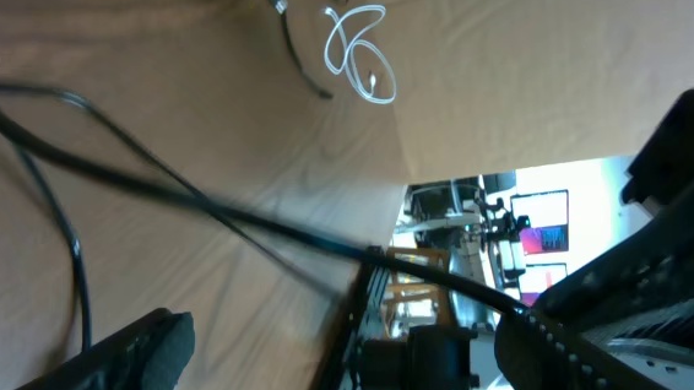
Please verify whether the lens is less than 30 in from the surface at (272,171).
yes
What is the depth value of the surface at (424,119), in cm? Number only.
89.7
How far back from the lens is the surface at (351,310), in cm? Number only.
55.0
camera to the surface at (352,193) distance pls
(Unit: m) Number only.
0.623
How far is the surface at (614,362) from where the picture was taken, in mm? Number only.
68
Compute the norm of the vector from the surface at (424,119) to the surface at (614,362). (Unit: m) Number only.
0.863
